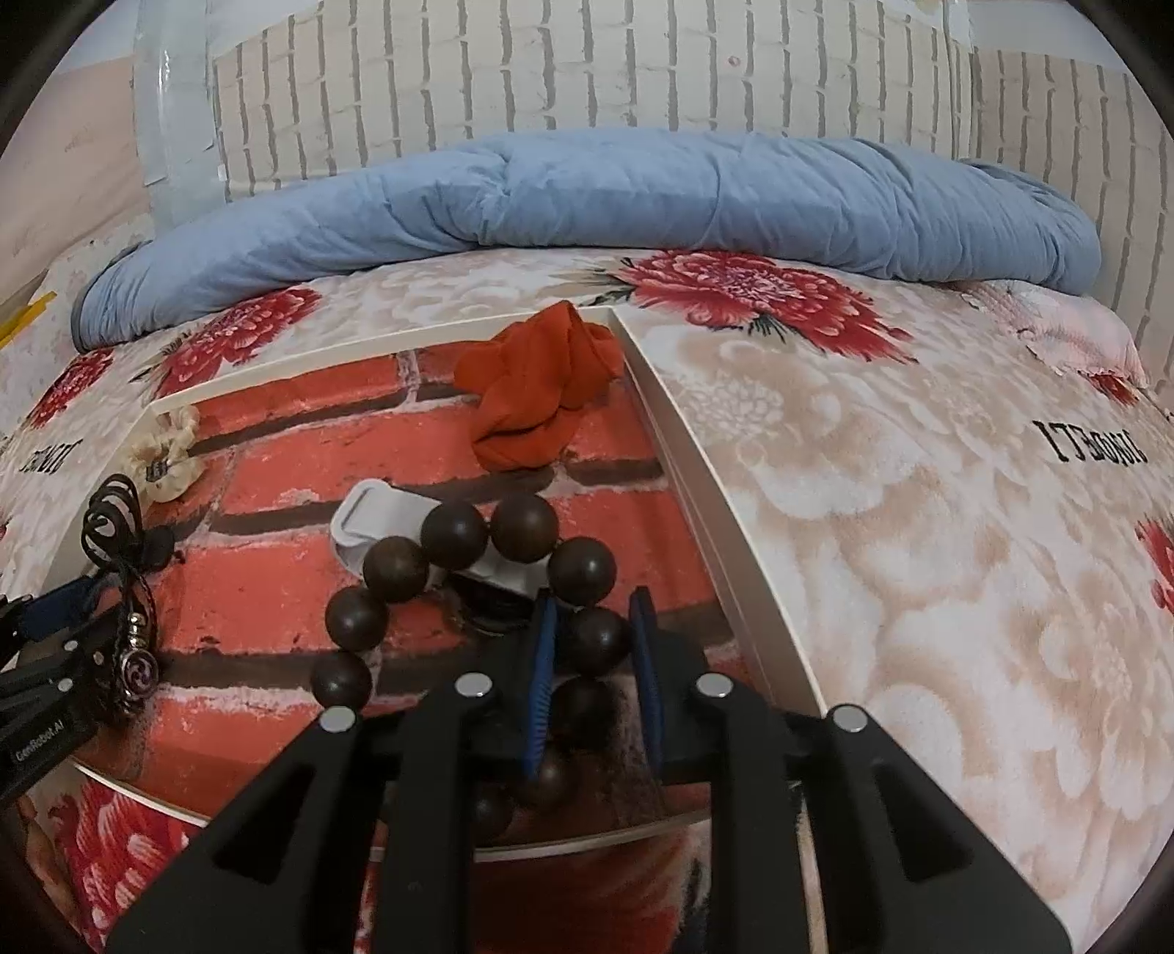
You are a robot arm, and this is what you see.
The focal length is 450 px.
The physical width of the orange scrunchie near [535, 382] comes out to seven centimetres.
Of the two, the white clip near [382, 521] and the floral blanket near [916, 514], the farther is the floral blanket.
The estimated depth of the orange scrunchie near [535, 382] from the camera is sixteen centimetres.
